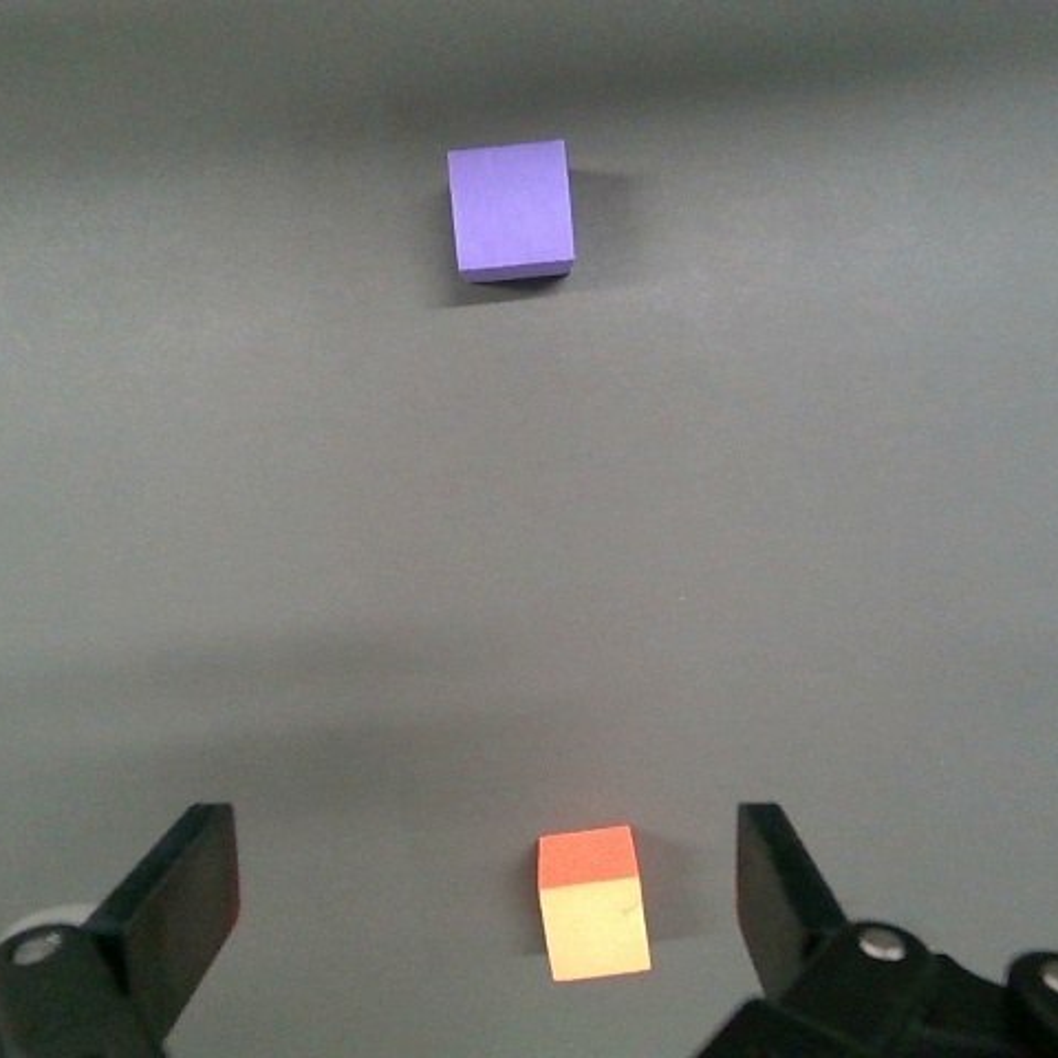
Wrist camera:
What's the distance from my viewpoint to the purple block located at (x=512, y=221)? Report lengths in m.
0.446

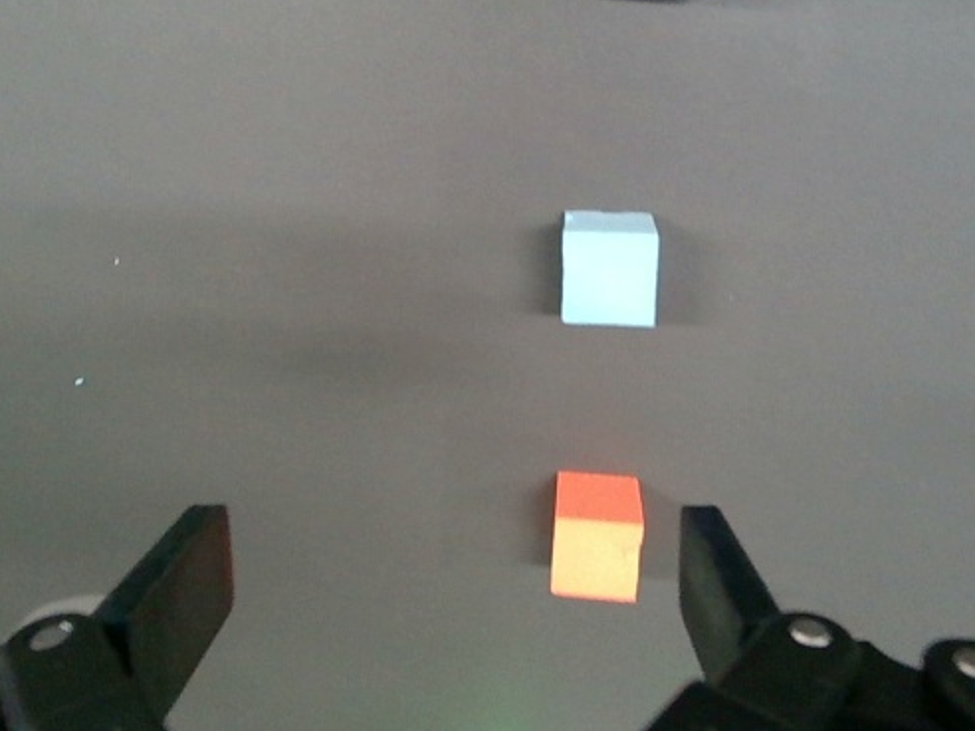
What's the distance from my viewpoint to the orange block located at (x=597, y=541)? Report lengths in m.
0.540

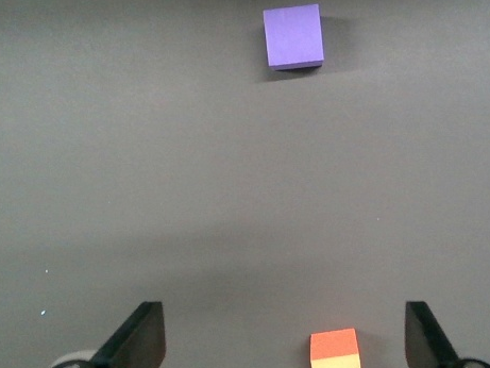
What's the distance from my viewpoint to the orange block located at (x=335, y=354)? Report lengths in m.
0.521

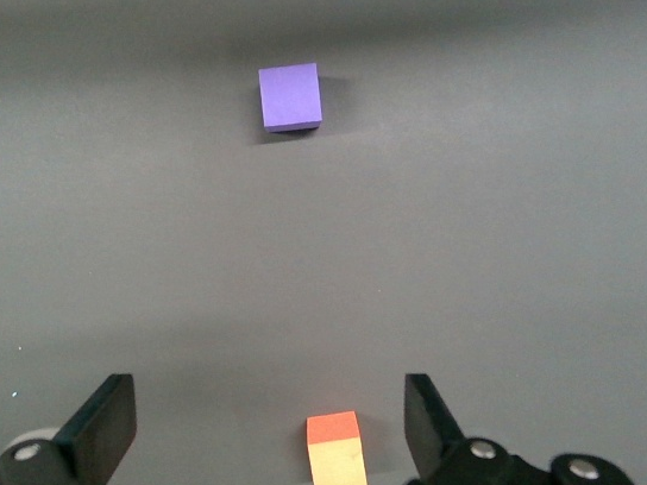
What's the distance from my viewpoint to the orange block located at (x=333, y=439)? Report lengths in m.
0.533

